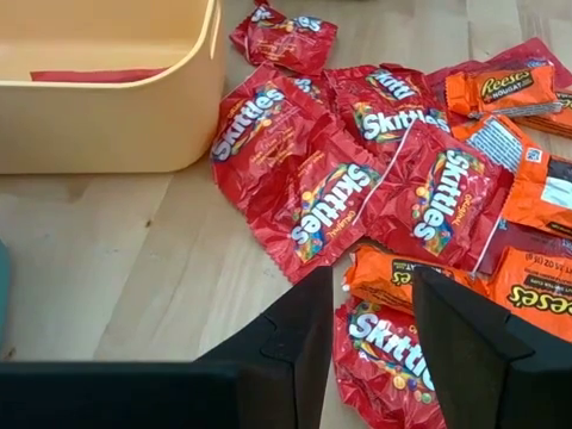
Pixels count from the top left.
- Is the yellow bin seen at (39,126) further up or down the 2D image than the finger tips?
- In the 2D image, the yellow bin seen at (39,126) appears further up.
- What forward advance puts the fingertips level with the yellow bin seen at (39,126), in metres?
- Around 0.087 m to go.
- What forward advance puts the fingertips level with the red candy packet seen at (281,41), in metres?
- Around 0.216 m to go.
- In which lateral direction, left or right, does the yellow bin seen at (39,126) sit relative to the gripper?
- Left, no doubt.
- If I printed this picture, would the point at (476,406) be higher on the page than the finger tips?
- No.
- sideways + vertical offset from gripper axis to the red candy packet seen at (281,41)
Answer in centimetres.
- To center the red candy packet seen at (281,41) on the tool axis, the gripper moves 5.7 cm left and 8.2 cm up.
